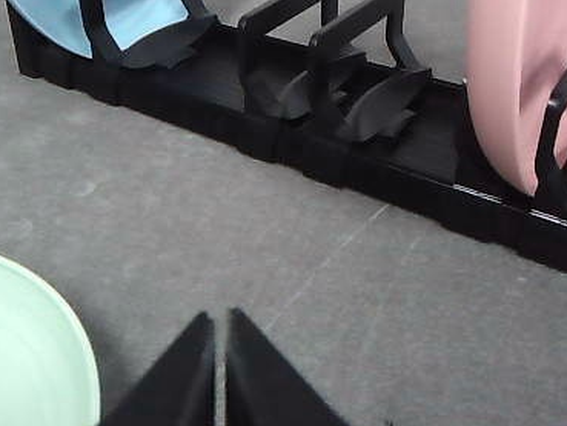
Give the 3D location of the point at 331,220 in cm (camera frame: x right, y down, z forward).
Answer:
(2.4, 0.4, 35.0)

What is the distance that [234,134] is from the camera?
39.5 centimetres

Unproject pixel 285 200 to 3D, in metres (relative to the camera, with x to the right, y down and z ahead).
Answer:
(0.001, -0.006, 0.362)

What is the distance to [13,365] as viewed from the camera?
258 mm

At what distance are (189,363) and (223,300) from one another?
0.20 metres

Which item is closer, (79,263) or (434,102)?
(79,263)

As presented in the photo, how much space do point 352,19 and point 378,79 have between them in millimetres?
78

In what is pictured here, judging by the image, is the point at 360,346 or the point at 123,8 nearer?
the point at 360,346

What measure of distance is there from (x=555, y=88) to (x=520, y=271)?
3.24 inches

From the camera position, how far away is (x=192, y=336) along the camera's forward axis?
11.4 centimetres

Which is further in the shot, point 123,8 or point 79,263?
point 123,8

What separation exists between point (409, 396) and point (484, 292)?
70 millimetres

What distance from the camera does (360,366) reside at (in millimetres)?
277

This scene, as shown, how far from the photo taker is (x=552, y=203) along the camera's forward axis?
322 millimetres

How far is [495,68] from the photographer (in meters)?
0.26

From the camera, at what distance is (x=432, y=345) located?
0.946 feet

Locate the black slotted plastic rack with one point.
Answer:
(434, 162)

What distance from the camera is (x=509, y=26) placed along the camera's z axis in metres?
0.25
